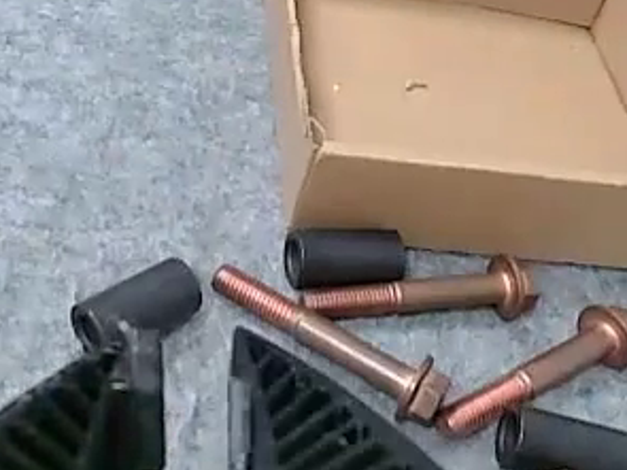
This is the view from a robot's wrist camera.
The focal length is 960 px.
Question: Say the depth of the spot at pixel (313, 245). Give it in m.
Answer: About 0.303m.

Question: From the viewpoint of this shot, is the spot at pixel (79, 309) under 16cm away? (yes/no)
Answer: No.

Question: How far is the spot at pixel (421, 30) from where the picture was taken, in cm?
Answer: About 42.9cm.

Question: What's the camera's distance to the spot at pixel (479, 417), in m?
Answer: About 0.284m.

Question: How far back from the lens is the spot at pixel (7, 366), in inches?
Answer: About 10.9in.

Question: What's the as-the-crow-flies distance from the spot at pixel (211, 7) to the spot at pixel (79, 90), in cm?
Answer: About 8.0cm.

